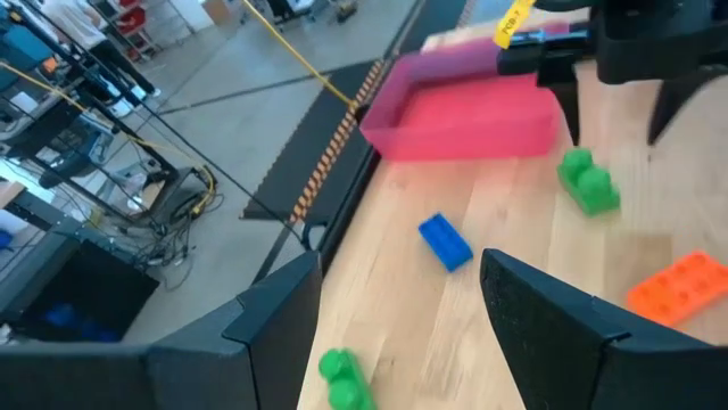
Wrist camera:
1. right or left: where does the orange block at (676, 292) have to go to get to the blue block at (448, 245)?
Left.
2. Getting the green block at (585, 178) to the blue block at (448, 245) means moving it which way on screen, right or left?
Left.
